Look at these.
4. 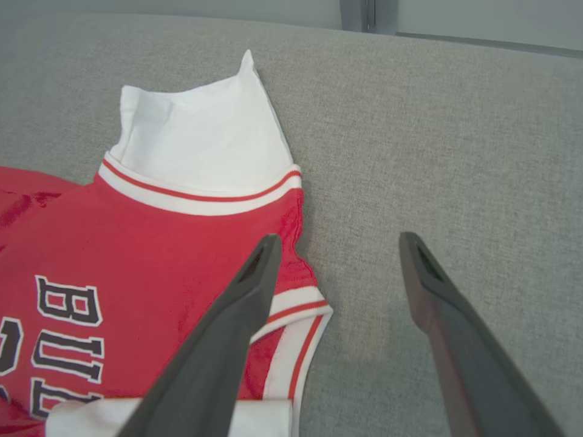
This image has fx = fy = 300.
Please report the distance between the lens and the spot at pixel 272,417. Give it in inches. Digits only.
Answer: 6.3
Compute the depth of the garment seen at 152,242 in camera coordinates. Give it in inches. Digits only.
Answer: 8.5
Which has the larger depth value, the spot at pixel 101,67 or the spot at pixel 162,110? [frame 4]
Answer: spot at pixel 101,67
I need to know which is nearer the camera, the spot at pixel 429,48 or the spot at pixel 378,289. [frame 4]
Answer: spot at pixel 378,289
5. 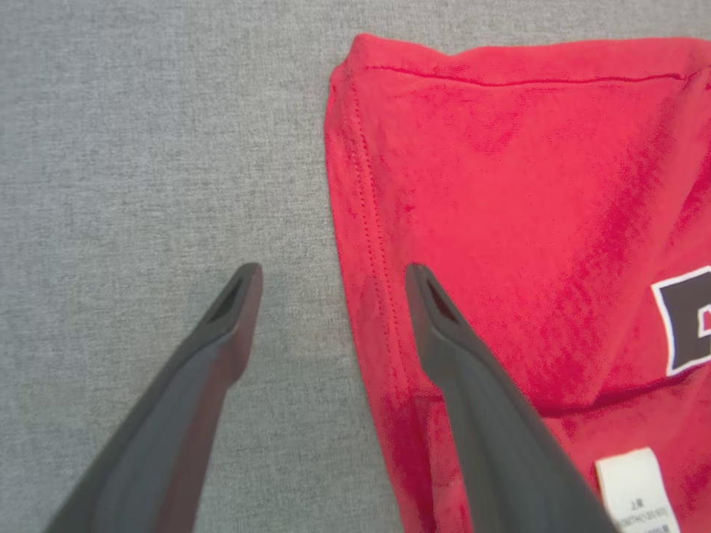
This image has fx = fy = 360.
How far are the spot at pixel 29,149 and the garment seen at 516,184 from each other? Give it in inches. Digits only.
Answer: 7.3
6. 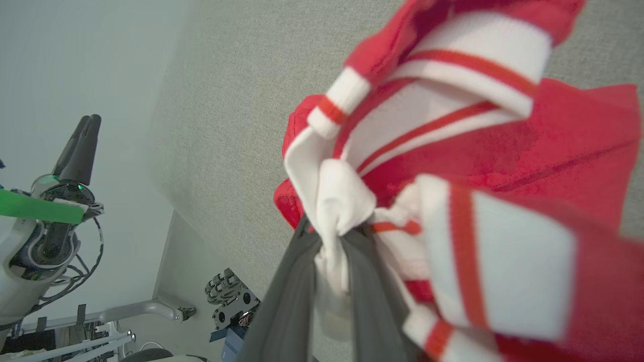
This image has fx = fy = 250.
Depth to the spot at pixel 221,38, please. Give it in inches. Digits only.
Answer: 14.8
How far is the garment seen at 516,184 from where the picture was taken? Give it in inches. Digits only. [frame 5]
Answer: 6.0
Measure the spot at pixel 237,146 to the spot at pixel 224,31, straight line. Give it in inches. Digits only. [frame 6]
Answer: 7.7
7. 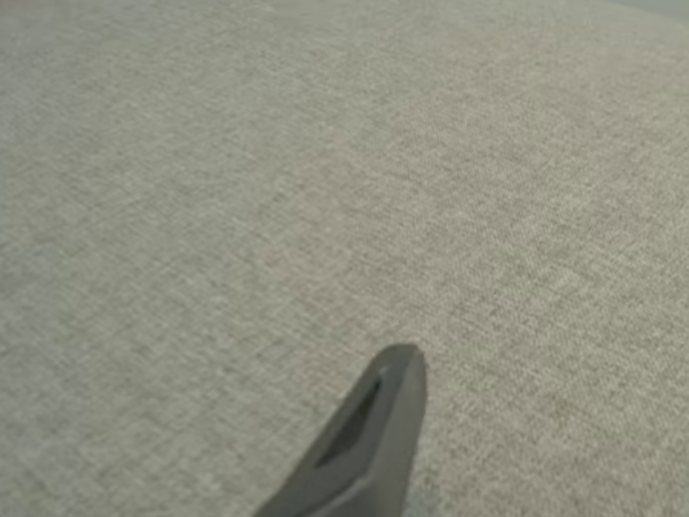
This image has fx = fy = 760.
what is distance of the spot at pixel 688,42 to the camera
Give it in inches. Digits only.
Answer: 9.7
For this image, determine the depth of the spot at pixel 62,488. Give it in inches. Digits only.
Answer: 5.6
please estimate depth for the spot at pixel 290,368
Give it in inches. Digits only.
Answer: 6.1
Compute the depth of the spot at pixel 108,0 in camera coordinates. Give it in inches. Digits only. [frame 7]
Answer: 12.9
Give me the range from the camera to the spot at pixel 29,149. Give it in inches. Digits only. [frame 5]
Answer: 4.6
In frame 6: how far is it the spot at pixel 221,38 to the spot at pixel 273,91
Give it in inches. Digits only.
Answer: 6.6
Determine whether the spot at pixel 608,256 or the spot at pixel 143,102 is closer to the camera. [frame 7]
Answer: spot at pixel 608,256
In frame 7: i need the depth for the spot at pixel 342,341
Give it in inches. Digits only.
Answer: 6.2
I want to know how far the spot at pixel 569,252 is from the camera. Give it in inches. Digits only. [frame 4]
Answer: 6.1
